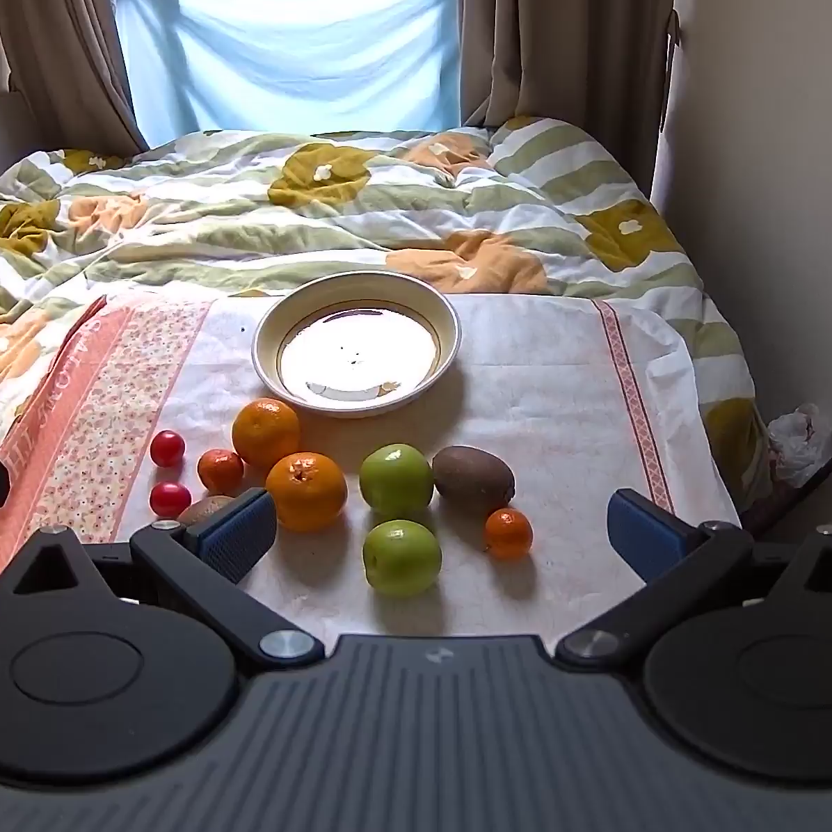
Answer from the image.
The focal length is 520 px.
The move from the small red tomato near (169, 446) to the white bowl near (354, 343) in camera left/right, up/down and forward/back is 15.3 centimeters to the right, 9.6 centimeters up and 11.3 centimeters forward.
Compared with the green apple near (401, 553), the white bowl near (354, 343) is, in distance from the camera, farther.
The way the white bowl near (354, 343) must go, vertically in the frame, to land at the green apple is down.
In this photo, the way the small red tomato near (169, 446) must go, left or right, to reach the green apple is right.
